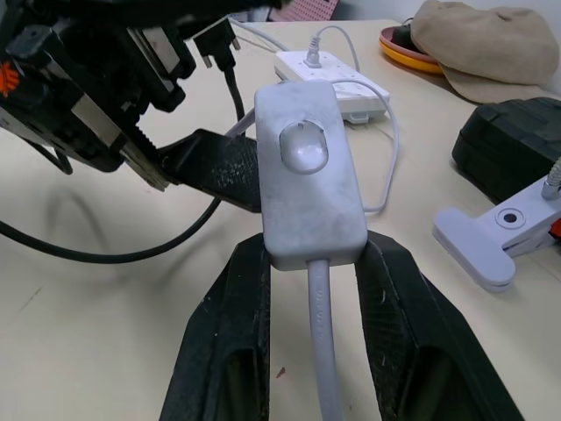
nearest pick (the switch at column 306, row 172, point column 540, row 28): The switch at column 306, row 172
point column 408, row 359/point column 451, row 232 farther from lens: Point column 451, row 232
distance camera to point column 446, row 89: 20.5 inches
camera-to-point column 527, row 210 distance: 9.9 inches
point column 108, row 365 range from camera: 7.0 inches
